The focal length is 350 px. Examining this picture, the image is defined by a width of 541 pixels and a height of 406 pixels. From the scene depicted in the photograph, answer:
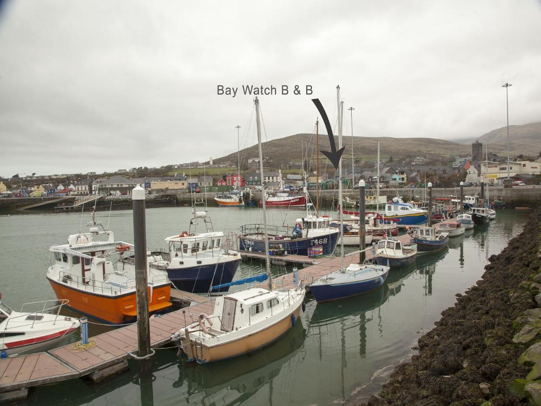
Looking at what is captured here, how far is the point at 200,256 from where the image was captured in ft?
59.7

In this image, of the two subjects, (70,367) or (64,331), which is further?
(64,331)

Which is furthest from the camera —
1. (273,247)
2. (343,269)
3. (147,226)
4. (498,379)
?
(147,226)

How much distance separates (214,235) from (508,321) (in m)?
13.5

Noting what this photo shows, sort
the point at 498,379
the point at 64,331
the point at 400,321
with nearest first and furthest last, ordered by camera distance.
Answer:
the point at 498,379 < the point at 64,331 < the point at 400,321

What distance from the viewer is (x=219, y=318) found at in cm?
1145

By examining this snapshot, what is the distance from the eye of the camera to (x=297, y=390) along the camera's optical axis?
32.5ft

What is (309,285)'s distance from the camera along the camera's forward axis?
17.1 m

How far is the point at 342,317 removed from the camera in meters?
15.5

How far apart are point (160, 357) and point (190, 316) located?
1.66 m

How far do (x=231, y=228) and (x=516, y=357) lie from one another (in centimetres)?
4324

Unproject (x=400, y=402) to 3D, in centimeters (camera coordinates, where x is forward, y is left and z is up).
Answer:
(742, -277, -425)

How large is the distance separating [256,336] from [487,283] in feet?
37.1

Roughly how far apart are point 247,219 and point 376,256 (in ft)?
125

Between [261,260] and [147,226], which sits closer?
[261,260]

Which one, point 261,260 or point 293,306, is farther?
point 261,260

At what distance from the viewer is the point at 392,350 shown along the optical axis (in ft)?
39.9

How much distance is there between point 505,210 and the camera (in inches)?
2231

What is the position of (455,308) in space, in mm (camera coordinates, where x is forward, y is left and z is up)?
(14328, -7611, -4330)

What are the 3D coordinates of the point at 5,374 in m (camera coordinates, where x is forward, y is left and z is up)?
(9.25, 7.03, -4.54)

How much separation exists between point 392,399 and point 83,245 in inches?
529

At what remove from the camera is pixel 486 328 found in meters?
9.29

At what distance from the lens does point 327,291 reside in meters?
16.3
